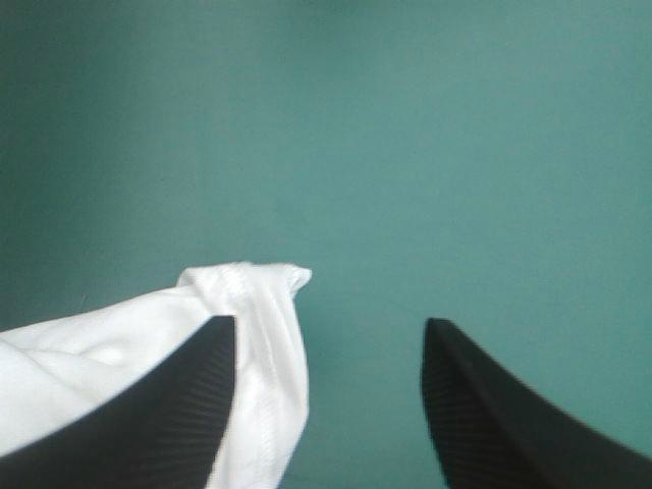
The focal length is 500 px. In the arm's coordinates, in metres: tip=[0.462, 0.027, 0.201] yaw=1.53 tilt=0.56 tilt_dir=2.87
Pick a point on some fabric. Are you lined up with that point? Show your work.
Fabric: at (64, 366)
Where the gripper would land: (294, 336)
Gap right in the image ~ -0.087 m
Gap up in the image ~ -0.012 m
Image right, in the arm's axes = (cos(yaw), sin(yaw)) = (cos(1.53), sin(1.53)) = (0.041, 0.999)
Image up, in the arm's axes = (-sin(yaw), cos(yaw)) = (-0.999, 0.041)
Move = gap right * image right + gap up * image up = -0.087 * (0.041, 0.999) + (-0.012) * (-0.999, 0.041) = (0.008, -0.087) m
Target = tip + move = (0.462, 0.027) + (0.008, -0.087) = (0.470, -0.060) m
Length of the move = sqrt(0.008**2 + (-0.087)**2) = 0.087 m
Lined up (within 0.02 m)? 0.087 >= 0.02, so no
